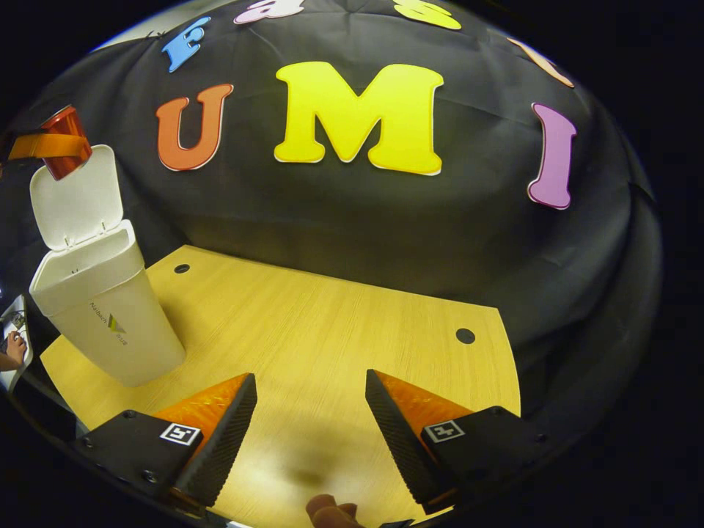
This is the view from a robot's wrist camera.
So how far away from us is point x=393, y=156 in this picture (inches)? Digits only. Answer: 17.6
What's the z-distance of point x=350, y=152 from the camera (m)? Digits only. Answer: 0.459
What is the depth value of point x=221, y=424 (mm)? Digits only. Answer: 70
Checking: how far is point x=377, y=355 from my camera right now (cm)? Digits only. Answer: 46.4
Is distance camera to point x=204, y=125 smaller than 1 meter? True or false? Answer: true
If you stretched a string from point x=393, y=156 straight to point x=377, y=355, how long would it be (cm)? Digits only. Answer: 47.1
